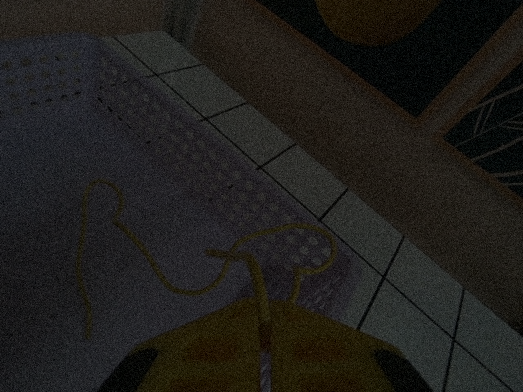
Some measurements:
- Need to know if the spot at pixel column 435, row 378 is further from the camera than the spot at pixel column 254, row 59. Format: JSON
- {"result": false}
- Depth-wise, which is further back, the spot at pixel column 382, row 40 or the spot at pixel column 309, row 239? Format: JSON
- {"result": "spot at pixel column 382, row 40"}
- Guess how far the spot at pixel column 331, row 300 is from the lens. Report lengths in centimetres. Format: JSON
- {"result_cm": 23.2}
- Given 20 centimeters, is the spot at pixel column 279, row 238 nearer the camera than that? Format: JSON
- {"result": false}
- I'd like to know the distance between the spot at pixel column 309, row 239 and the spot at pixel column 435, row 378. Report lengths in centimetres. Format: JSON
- {"result_cm": 20.3}
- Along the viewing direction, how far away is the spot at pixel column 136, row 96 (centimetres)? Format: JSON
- {"result_cm": 31.3}
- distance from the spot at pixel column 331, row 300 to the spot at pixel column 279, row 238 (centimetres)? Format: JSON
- {"result_cm": 8.2}
